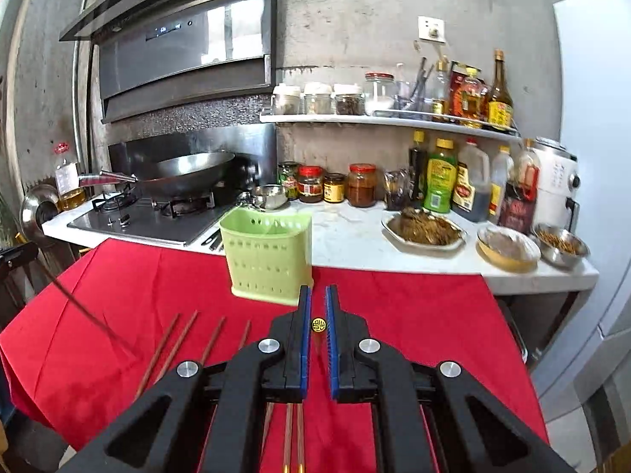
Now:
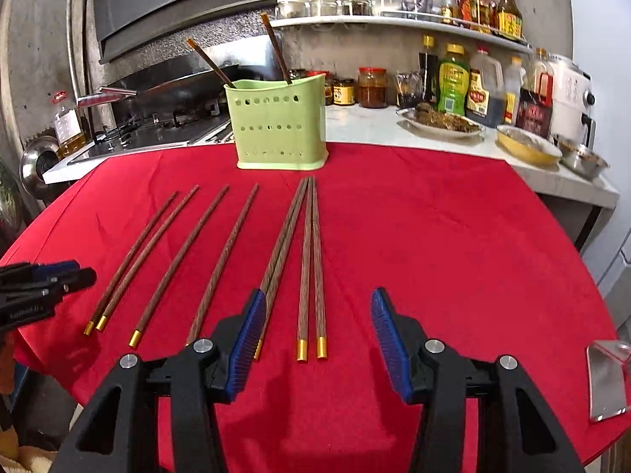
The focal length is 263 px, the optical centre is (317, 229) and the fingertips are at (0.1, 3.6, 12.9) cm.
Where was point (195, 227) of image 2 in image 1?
[198, 362]
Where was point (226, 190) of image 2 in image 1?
[223, 322]
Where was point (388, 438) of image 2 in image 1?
out of view
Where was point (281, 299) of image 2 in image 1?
[271, 436]
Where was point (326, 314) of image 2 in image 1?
[305, 447]
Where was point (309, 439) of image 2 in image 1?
out of view
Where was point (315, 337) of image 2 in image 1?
[296, 465]
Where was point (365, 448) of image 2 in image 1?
out of view
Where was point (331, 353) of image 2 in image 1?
out of view
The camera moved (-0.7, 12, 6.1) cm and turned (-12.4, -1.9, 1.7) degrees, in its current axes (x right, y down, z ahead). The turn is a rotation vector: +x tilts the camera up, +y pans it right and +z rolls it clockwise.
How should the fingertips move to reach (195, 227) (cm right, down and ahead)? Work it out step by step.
In image 1: (198, 362)
Lens distortion: too large to triangulate
Estimated depth ≈ 27.6 cm
Right of the camera ≈ -13.9 cm
Down from the camera ≈ -0.2 cm
From the fingertips = (right, down, depth) − fingertips = (-13.9, -0.2, 27.6) − (0.1, 3.6, 12.9) = (-14.0, -3.8, 14.7) cm
Would the fingertips close on that exact spot? no
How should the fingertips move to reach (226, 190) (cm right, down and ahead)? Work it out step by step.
In image 1: (223, 322)
Lens distortion: too large to triangulate
Estimated depth ≈ 34.5 cm
Right of the camera ≈ -12.5 cm
Down from the camera ≈ -5.4 cm
From the fingertips = (right, down, depth) − fingertips = (-12.5, -5.4, 34.5) − (0.1, 3.6, 12.9) = (-12.6, -9.0, 21.6) cm
Would the fingertips close on that exact spot? no
